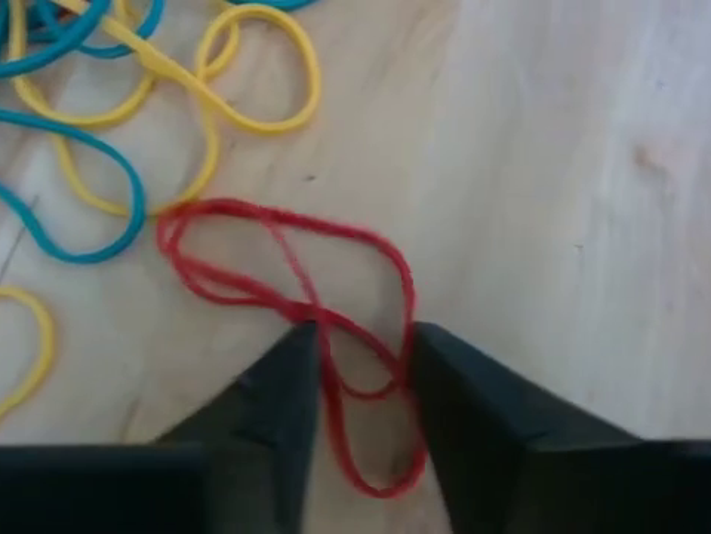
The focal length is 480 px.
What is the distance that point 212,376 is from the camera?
9.1 centimetres

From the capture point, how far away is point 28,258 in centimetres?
9.1

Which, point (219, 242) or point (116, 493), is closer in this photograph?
point (116, 493)

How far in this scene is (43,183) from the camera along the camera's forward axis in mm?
94

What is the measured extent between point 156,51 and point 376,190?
0.053 m

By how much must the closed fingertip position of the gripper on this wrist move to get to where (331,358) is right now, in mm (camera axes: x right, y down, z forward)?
(-9, -1, -19)

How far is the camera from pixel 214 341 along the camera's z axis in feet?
0.299

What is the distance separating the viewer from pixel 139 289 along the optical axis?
0.091 metres

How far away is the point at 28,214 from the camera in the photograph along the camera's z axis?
92 millimetres

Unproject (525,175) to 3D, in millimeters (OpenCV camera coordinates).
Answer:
(33, -18, 97)

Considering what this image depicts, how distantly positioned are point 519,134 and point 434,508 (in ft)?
0.239

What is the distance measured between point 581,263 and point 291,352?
59 mm

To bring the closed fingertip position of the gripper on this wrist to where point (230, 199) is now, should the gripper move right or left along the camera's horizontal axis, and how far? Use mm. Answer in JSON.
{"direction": "left", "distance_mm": 29}

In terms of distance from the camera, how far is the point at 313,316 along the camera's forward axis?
9.1 centimetres

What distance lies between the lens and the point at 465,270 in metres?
0.092

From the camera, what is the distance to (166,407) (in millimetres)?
89

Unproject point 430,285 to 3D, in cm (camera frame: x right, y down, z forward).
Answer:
(1.4, 0.3, 9.1)

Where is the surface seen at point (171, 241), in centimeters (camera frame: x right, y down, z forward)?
(-3.6, -0.5, 9.2)

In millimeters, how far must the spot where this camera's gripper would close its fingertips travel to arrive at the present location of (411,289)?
24

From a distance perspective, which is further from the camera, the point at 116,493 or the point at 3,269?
the point at 3,269

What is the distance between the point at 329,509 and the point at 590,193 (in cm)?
7.8

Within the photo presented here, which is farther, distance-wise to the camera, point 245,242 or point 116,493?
point 245,242

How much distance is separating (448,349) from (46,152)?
88 millimetres

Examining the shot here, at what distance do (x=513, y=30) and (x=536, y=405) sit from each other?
7.7cm

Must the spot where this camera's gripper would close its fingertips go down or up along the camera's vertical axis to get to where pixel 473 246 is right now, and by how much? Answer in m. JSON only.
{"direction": "up", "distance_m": 0.022}
